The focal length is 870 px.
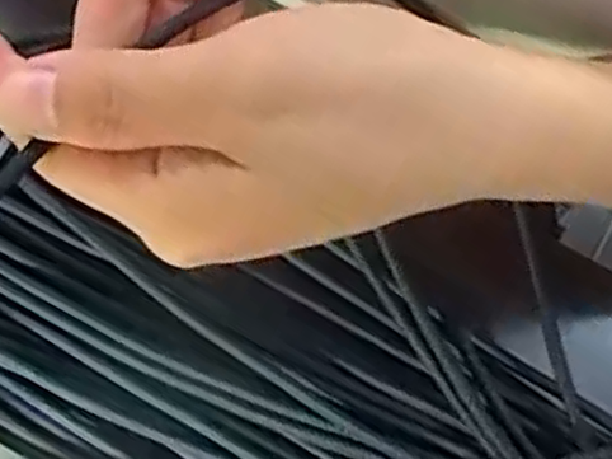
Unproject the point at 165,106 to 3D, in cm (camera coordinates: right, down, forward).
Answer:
(-2.8, -2.5, 17.0)

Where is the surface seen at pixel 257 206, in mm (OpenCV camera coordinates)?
(-10, -5, 175)

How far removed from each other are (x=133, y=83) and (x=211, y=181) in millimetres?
25

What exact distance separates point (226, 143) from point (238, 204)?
0.013m

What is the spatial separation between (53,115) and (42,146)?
1.1 centimetres

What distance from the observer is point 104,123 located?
0.562 ft

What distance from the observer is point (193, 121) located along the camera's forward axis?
17.0 cm

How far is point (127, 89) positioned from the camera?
0.556ft

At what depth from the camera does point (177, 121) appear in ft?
0.558

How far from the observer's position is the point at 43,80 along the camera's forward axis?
175mm

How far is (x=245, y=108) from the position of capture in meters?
0.169

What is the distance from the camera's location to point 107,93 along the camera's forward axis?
0.556ft

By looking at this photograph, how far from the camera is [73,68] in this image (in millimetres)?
174

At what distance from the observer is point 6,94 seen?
0.579 ft

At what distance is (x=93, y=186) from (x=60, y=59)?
1.10 inches

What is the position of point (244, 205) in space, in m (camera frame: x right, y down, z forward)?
(-0.013, -0.005, 0.175)
